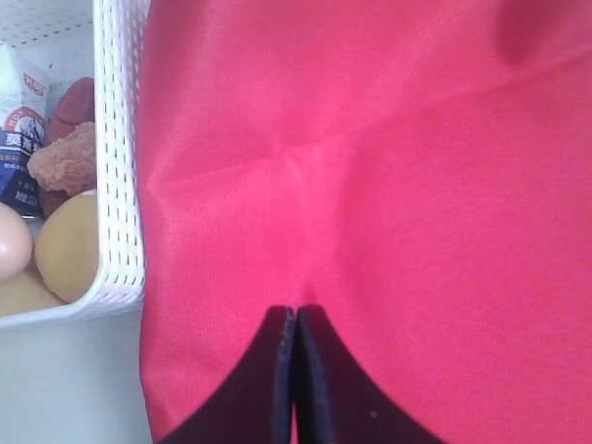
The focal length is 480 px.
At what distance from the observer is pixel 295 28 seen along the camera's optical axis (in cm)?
22.7

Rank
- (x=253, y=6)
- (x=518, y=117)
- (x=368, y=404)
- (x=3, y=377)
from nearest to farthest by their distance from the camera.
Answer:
(x=368, y=404)
(x=253, y=6)
(x=518, y=117)
(x=3, y=377)

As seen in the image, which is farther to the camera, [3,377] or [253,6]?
[3,377]

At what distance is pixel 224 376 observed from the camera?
23.7cm

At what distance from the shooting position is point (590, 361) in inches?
8.69

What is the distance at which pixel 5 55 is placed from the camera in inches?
11.00

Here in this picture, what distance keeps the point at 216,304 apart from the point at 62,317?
68mm

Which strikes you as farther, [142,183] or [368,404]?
[142,183]

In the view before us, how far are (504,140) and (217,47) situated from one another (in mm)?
151

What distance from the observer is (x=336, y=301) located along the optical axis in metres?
0.251

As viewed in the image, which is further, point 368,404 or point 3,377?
point 3,377

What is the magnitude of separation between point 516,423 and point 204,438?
0.201 metres

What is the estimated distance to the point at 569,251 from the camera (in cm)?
23.2

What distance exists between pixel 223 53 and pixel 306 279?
12.0 cm

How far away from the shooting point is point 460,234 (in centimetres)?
24.5

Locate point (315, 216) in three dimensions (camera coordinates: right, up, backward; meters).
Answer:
(0.011, 0.003, -0.263)

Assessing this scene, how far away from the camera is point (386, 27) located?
0.244 m

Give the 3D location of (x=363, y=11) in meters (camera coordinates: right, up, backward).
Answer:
(0.033, 0.103, -0.235)

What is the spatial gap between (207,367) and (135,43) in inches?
6.56

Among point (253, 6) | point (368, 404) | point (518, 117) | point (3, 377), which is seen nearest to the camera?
point (368, 404)

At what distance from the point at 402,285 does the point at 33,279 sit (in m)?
0.194

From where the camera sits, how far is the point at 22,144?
0.915 feet

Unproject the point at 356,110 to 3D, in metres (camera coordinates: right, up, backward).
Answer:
(0.034, 0.062, -0.268)
